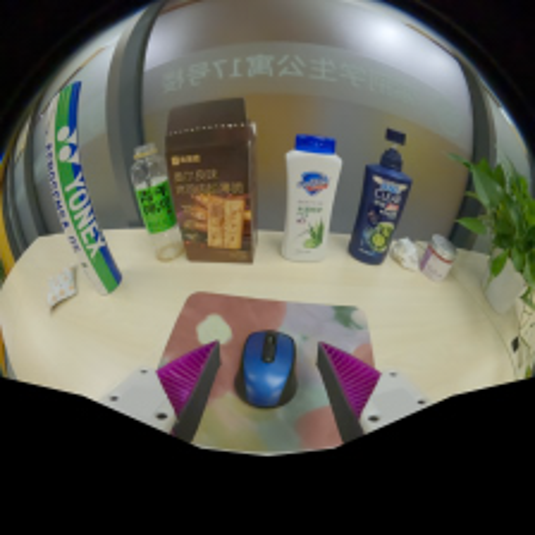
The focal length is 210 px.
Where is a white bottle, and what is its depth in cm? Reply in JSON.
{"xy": [314, 168], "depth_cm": 25.0}
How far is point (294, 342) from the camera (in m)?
0.238
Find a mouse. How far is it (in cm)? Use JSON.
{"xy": [266, 378], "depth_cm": 17.0}
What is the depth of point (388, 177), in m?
0.247
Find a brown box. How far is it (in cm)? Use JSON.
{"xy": [208, 146], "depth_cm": 22.5}
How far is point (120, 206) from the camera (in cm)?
52.9
